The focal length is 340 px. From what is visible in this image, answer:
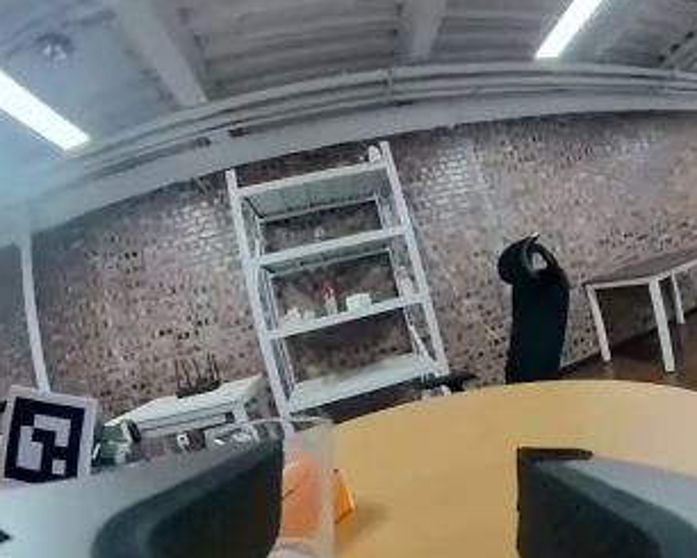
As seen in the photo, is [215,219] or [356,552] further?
[215,219]

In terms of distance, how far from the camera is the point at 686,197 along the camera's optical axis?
2658 millimetres

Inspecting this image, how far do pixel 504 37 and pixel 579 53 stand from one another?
776mm

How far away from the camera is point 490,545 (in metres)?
0.306

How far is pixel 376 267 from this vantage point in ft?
8.491

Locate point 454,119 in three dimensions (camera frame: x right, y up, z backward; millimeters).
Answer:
(889, 1384, -2697)

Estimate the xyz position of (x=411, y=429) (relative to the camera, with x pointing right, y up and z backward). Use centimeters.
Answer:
(13.3, -33.5, -71.5)

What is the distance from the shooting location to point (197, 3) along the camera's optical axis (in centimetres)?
165.7

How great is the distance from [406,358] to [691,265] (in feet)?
7.450

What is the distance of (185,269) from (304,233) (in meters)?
0.963

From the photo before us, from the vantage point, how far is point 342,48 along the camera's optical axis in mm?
2370

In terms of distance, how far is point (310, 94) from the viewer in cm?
230.8

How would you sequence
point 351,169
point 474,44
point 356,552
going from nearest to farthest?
point 356,552 → point 351,169 → point 474,44

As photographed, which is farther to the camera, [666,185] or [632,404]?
[666,185]

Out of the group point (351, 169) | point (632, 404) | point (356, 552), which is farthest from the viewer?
point (351, 169)

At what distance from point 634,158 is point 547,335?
324.6 centimetres

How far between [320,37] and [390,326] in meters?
2.209

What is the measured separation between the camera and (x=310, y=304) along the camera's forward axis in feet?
8.419

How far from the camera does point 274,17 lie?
192.6 centimetres

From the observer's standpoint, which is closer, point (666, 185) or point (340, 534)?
point (340, 534)

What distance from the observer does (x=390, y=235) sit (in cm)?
197.1

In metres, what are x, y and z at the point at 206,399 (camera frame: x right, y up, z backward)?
(-0.801, -0.667, -1.819)

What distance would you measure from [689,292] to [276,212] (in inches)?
161.29
